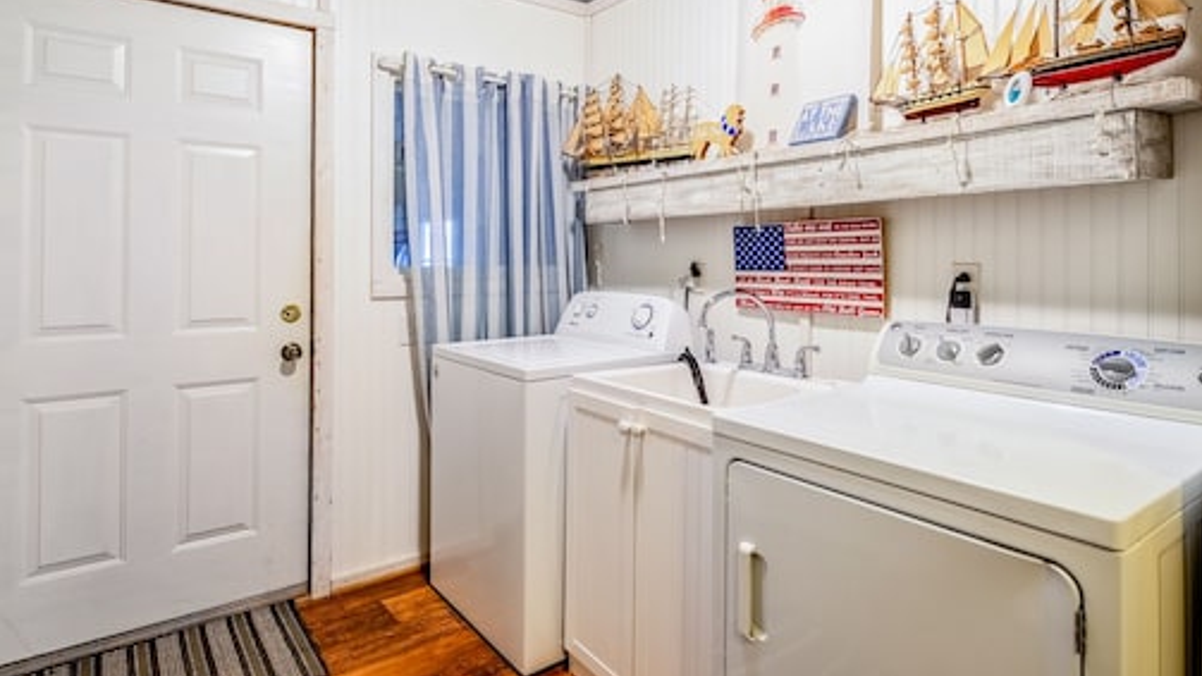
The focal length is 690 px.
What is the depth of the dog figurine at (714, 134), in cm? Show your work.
Opposite edges: (730, 104), (729, 155)
Actual size ≈ 17.4 cm
Size in the image = √((730 - 729)² + (155 - 104)²) = 51 px
Distance = focal length · actual size / size in the image = 690 · 17.4 / 51 = 235.4 cm
